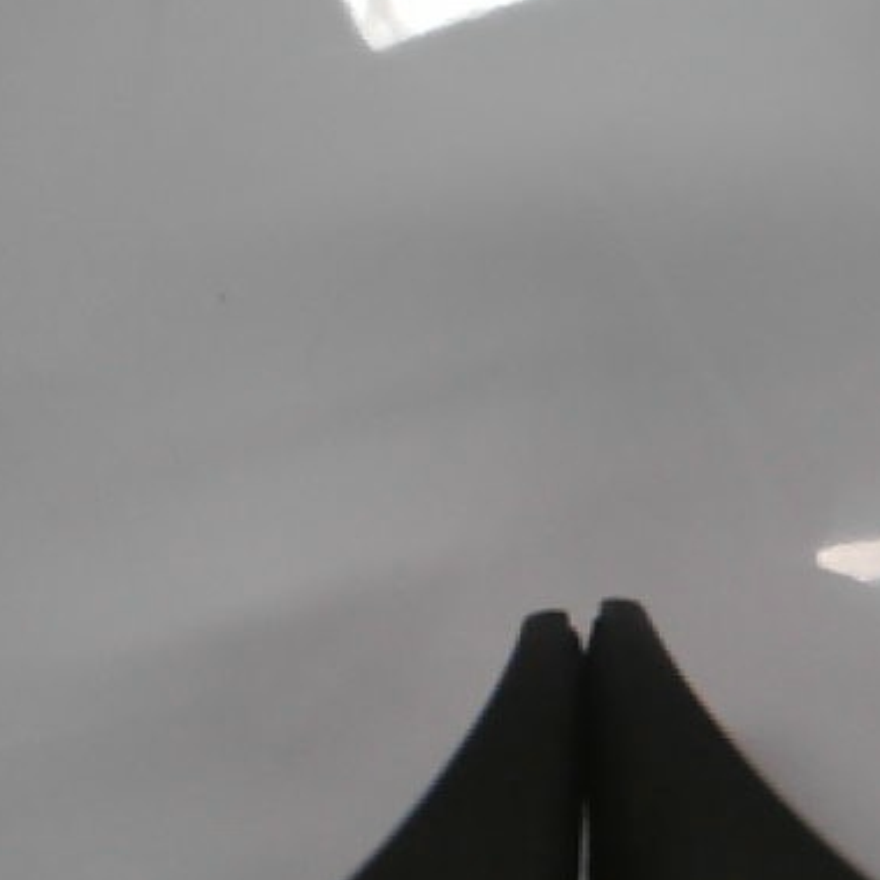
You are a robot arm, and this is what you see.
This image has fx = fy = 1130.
**Question:** How far is the bare whiteboard located at [303, 270] from where the picture was taken?
**Answer:** around 196 millimeters

**Question:** Based on the wrist camera, what up or down move of the end effector aligns it with the bare whiteboard located at [303, 270]?
**Answer:** 20 millimeters up

**Question:** Quick one: lateral offset from the jaws to the bare whiteboard located at [303, 270]?
**Answer:** 48 millimeters left

